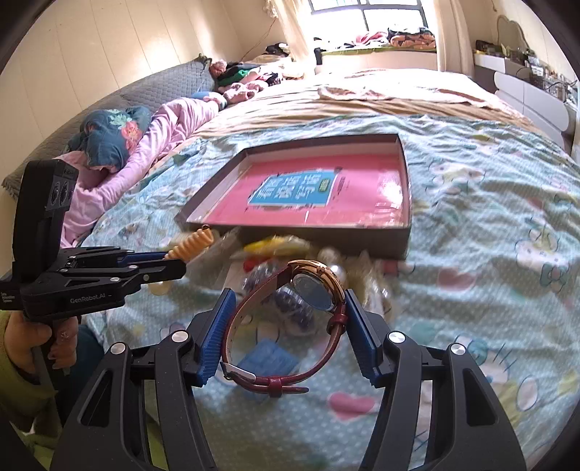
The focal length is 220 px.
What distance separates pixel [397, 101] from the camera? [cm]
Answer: about 52.8 cm
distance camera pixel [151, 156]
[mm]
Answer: about 776 mm
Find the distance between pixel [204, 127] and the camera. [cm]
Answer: about 104.3 cm
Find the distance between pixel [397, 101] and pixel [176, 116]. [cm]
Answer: about 102.8 cm
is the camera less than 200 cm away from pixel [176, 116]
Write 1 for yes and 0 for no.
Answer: 1
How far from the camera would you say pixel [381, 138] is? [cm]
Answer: about 31.6 cm
